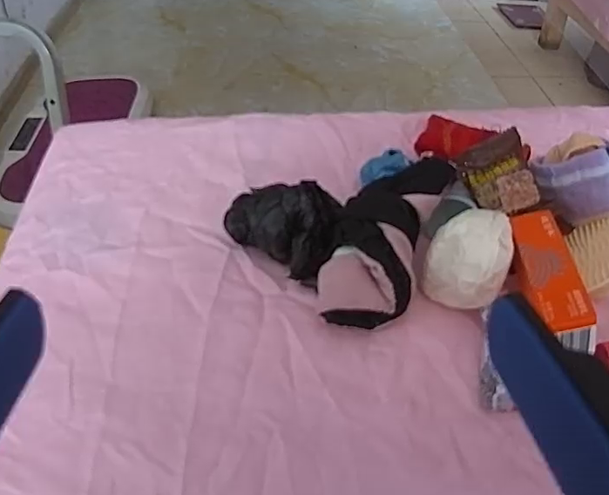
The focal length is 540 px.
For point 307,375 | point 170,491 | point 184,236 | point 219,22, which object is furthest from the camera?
point 219,22

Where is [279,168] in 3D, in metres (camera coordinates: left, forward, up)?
(0.016, 0.334, 0.049)

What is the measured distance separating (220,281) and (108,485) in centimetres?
12.0

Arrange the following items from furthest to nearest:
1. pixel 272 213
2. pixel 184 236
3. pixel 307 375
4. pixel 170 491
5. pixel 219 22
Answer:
pixel 219 22, pixel 184 236, pixel 272 213, pixel 307 375, pixel 170 491

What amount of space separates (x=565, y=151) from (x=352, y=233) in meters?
0.14

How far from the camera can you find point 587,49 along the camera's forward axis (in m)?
1.76

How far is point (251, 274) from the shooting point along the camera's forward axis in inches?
10.98

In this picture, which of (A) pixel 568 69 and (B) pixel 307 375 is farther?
(A) pixel 568 69

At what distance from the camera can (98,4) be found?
2.26 metres

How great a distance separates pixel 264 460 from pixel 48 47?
1.781 ft

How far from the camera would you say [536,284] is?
0.713ft

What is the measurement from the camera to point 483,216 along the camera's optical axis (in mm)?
246

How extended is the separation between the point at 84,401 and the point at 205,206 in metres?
0.14

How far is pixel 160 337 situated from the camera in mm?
249

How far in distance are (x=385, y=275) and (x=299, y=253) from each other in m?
0.05

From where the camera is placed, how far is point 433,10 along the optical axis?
226.1cm

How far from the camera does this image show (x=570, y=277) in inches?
8.52

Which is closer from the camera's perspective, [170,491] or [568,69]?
[170,491]

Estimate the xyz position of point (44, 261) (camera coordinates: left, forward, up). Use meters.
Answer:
(0.143, 0.274, -0.012)

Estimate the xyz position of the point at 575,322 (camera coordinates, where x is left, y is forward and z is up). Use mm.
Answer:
(-107, 194, -33)

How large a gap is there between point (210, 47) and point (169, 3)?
52.4cm

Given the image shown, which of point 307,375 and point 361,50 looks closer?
point 307,375

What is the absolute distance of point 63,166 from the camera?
1.079 feet
